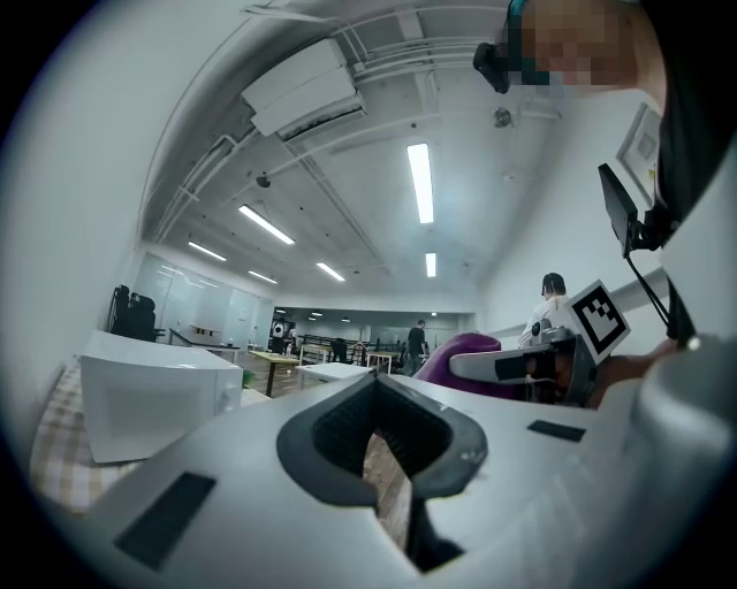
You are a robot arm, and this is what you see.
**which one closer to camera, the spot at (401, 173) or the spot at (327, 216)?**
the spot at (401, 173)

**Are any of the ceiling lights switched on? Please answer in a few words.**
Yes, several are lit.

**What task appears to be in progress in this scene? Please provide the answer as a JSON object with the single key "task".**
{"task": "handling a purple item with a gripper"}

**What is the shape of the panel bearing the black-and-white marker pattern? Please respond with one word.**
Square

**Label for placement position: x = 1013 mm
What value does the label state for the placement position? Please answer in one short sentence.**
The label states a value of 1013 mm.

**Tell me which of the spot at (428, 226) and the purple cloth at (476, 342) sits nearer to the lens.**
the purple cloth at (476, 342)

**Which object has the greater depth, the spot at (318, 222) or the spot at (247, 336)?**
the spot at (247, 336)

